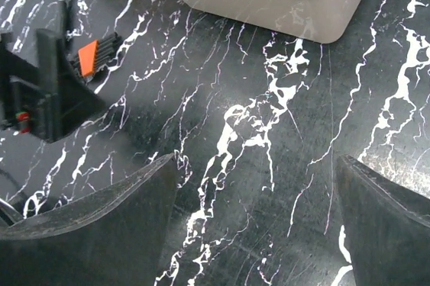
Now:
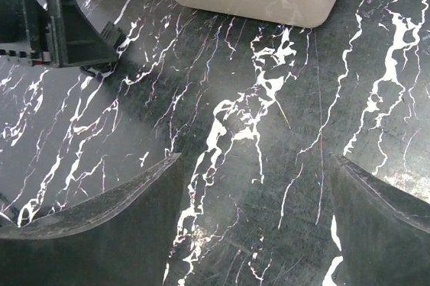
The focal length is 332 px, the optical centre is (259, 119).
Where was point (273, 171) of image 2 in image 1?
[284, 180]
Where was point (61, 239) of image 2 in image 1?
on the gripper
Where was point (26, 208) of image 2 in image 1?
[32, 200]
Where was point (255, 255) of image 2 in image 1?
[264, 260]
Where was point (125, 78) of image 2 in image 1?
[133, 74]
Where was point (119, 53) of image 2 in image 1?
[126, 47]
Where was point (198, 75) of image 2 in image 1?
[209, 77]
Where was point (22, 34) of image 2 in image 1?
moved
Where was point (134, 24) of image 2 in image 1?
[141, 17]
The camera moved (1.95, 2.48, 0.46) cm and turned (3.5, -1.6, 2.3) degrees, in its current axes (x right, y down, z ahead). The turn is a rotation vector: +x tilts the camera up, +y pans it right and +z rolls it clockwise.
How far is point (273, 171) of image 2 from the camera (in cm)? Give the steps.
Same point in image 1: (284, 180)
Lens distortion: small
Without the rotation = (284, 180) rotated by (-3.5, 1.6, -2.3) degrees = (297, 200)
Disparity in y = 200 − 171 = 29 px
Pixels from centre = 200 − 119 = 81 px
Depth = (focal length × move down − pixels from centre × move ahead) ÷ disparity = (332 × 2.48 − 81 × 0.46) ÷ 29 = (823.36 − 37.26) ÷ 29 = 786.1 ÷ 29 = 27.1 cm
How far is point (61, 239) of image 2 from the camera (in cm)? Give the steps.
Same point in image 1: it moves with the camera, so can't triangulate
Depth by eye ≈ 5.8 cm
